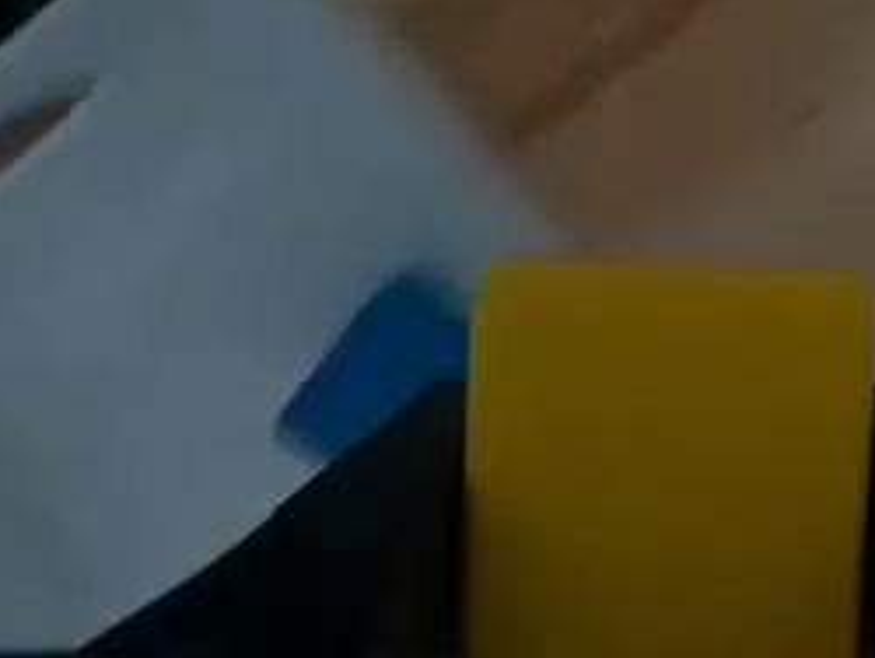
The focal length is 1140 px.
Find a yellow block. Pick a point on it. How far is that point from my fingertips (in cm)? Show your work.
Where the fingertips would meet: at (658, 435), depth ≈ 11.0 cm
Yellow block: at (666, 379), depth ≈ 7.8 cm
Ahead = object depth − fingertip depth = 7.8 − 11.0 = -3.2 cm
Right of the fingertips ≈ -0.2 cm
Down from the fingertips ≈ -0.9 cm
Straight-line distance = √(ahead² + right² + down²) = √((-3.2)² + (-0.2)² + (-0.9)²) = 3.3 cm
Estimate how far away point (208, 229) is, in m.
0.223
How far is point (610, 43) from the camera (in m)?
0.211
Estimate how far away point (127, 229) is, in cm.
22.5
